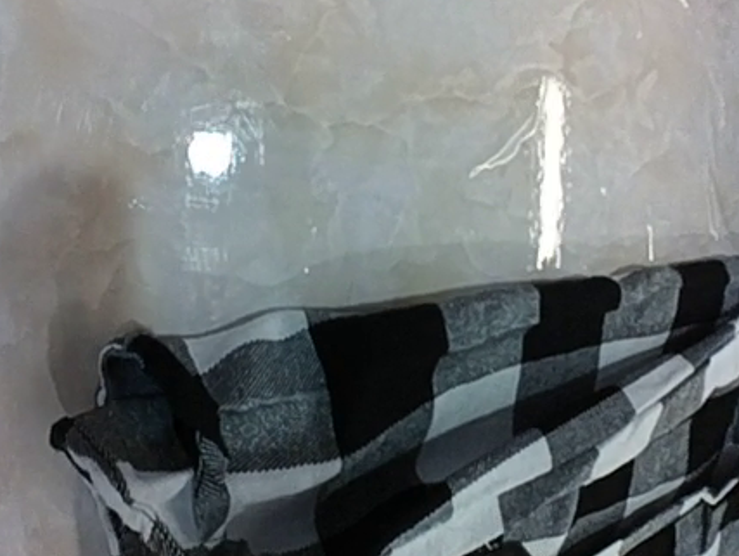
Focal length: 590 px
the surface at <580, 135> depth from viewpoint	21.5 centimeters.
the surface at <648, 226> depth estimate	23.5 centimeters.
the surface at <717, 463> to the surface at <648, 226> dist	14.0 centimeters.
